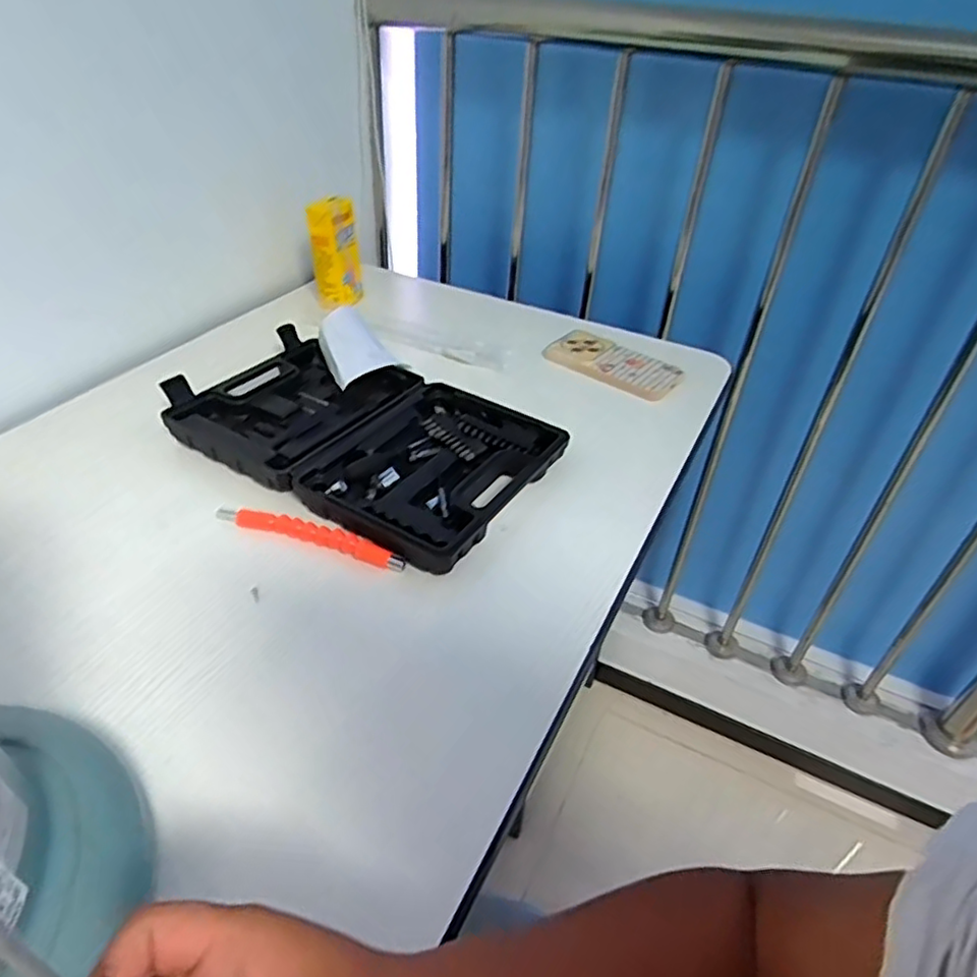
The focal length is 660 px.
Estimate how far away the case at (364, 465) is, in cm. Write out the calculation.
Edge pixels: (166, 381), (498, 512)
Real size ≈ 34.1 cm
Size in the image = sqrt((498 - 166)^2 + (512 - 381)^2) = 357 px
Depth = focal length * real size / size in the image = 660 * 34.1 / 357 = 63.0 cm
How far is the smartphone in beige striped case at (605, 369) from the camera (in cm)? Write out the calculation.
Edge pixels: (554, 340), (674, 389)
Real size ≈ 15.3 cm
Size in the image = sqrt((674 - 554)^2 + (389 - 340)^2) = 130 px
Depth = focal length * real size / size in the image = 660 * 15.3 / 130 = 77.7 cm
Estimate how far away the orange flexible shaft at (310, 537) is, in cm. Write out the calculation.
Edge pixels: (219, 508), (403, 561)
Real size ≈ 15.4 cm
Size in the image = sqrt((403 - 219)^2 + (561 - 508)^2) = 191 px
Depth = focal length * real size / size in the image = 660 * 15.4 / 191 = 53.2 cm
